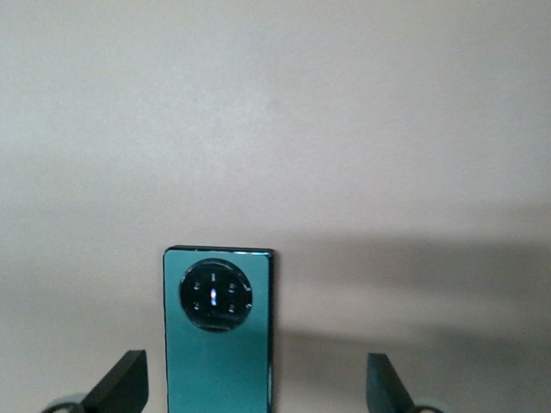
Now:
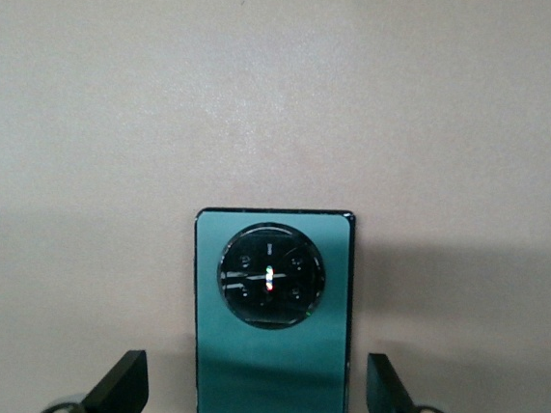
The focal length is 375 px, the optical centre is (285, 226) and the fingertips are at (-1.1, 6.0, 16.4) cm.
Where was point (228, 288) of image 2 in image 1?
[185, 303]
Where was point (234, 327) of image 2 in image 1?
[191, 331]
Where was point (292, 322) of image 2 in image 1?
[230, 328]
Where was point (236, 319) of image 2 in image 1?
[192, 325]
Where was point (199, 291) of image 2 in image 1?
[166, 306]
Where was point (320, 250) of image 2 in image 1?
[248, 277]
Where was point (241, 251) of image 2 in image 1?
[194, 278]
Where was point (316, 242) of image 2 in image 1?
[245, 272]
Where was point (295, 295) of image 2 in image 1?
[231, 309]
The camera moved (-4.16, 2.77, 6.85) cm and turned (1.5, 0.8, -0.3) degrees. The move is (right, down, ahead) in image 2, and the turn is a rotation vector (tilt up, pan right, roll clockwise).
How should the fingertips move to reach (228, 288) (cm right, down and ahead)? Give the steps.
Match in image 1: (185, 303)
Lens distortion: small
With the camera's turn undone = (185, 303) rotated by (-1.5, -0.8, 0.3) degrees = (178, 313)
Parallax in x = 178 - 228 = -50 px
Pixels from centre = 178 - 285 = -107 px
Depth = (focal length * move right - pixels from centre * move ahead) / parallax = (375 * (-4.16) - (-107) * 6.85) / (-50) = (-1560 - (-732.95)) / (-50) = -827.05 / (-50) = 16.5 cm
Right of the camera = (x - centre x) * depth / focal length = (228 - 285) * 16.5 / 375 = -2.5 cm
Down from the camera = (y - centre y) * depth / focal length = (288 - 226) * 16.5 / 375 = 2.7 cm
From the fingertips = (right, down, depth) - fingertips = (-2.5, 2.7, 16.5) - (-1.1, 6.0, 16.4) = (-1.4, -3.3, 0.1) cm
If I closed now, would that point be between the fingertips? no
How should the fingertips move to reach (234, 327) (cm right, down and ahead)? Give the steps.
Match in image 1: (191, 331)
Lens distortion: small
With the camera's turn undone = (191, 331) rotated by (-1.5, -0.8, 0.3) degrees = (184, 342)
Parallax in x = 184 - 234 = -50 px
Pixels from centre = 184 - 285 = -101 px
Depth = (focal length * move right - pixels from centre * move ahead) / parallax = (375 * (-4.16) - (-101) * 6.85) / (-50) = (-1560 - (-691.85)) / (-50) = -868.15 / (-50) = 17.4 cm
Right of the camera = (x - centre x) * depth / focal length = (234 - 285) * 17.4 / 375 = -2.4 cm
Down from the camera = (y - centre y) * depth / focal length = (327 - 226) * 17.4 / 375 = 4.7 cm
From the fingertips = (right, down, depth) - fingertips = (-2.4, 4.7, 17.4) - (-1.1, 6.0, 16.4) = (-1.3, -1.3, 1.0) cm
If I closed now, would that point be between the fingertips? maybe
